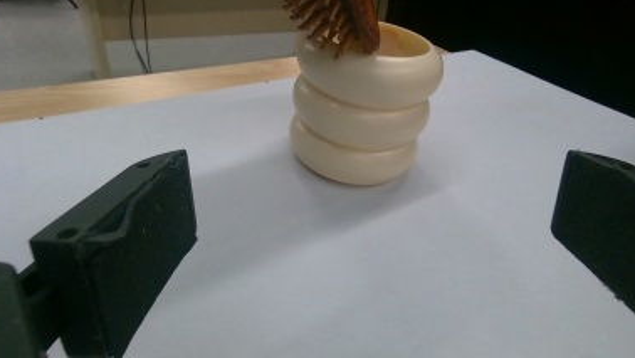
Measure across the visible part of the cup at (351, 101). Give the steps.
Physical span: about 9.8 cm
Edges: (292, 93), (429, 112)
Span in pixels = sqrt((429 - 292)^2 + (112 - 93)^2) = 138 px
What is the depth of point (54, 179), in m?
0.236
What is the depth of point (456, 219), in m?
0.261
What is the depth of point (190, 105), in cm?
33.5
